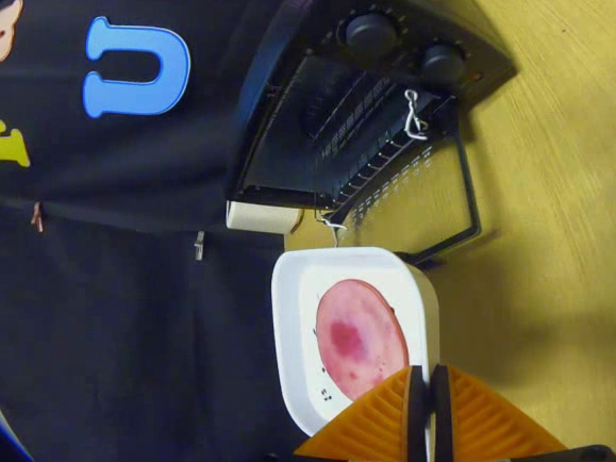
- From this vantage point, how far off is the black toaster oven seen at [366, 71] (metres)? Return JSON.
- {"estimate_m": 0.236}
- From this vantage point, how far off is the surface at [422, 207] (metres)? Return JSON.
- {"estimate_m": 0.361}
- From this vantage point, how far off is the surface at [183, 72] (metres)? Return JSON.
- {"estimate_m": 0.729}
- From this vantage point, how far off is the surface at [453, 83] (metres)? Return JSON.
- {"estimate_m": 0.229}
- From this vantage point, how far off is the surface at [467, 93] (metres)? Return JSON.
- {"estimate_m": 0.255}
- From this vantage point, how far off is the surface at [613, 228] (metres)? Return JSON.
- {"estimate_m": 0.160}
